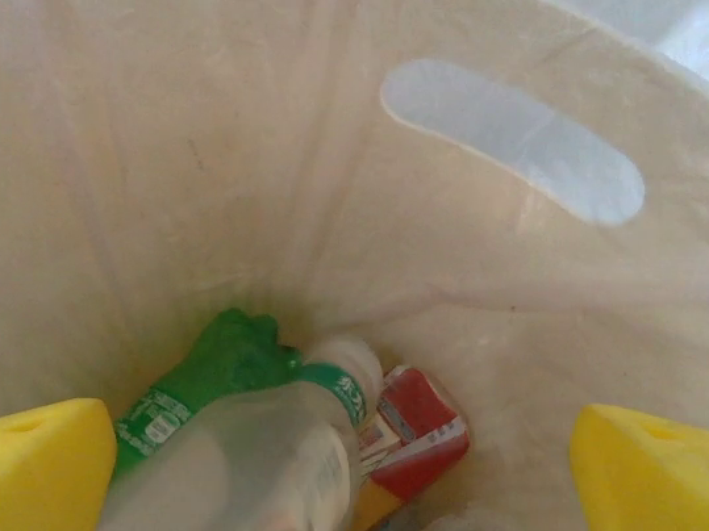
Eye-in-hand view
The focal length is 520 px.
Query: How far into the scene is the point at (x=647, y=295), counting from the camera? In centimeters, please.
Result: about 16.4 cm
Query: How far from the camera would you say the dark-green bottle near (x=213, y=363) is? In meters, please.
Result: about 0.242 m
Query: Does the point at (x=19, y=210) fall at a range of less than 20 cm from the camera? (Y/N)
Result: Y
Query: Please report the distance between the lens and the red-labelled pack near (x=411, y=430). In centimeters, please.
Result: about 25.4 cm
